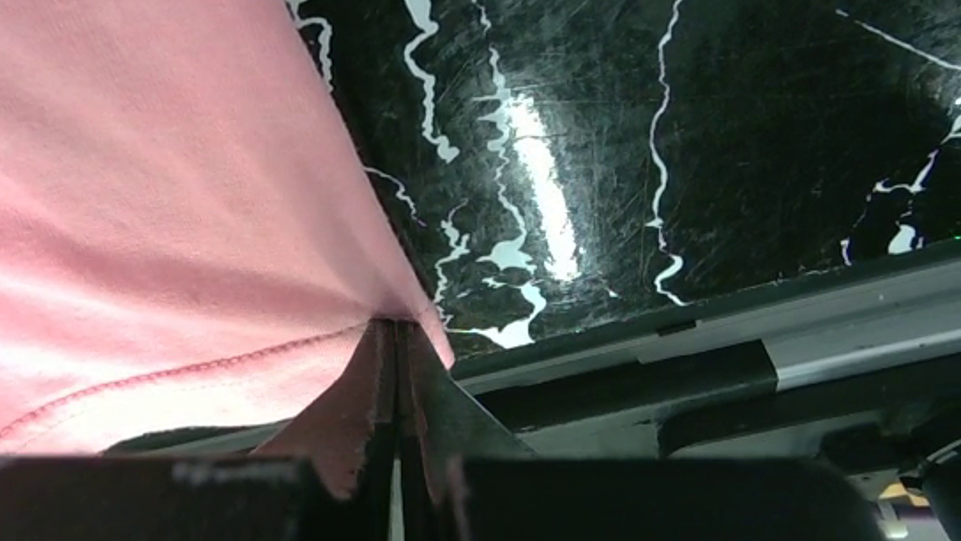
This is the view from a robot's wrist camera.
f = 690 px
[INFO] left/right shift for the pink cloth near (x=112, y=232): 2 inches to the left
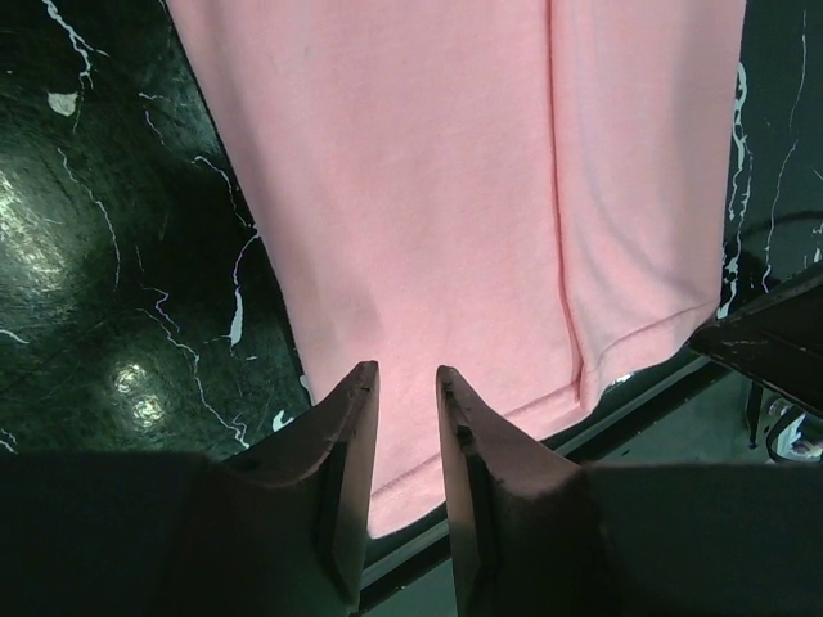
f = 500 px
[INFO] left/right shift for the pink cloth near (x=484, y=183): 1 inch to the right
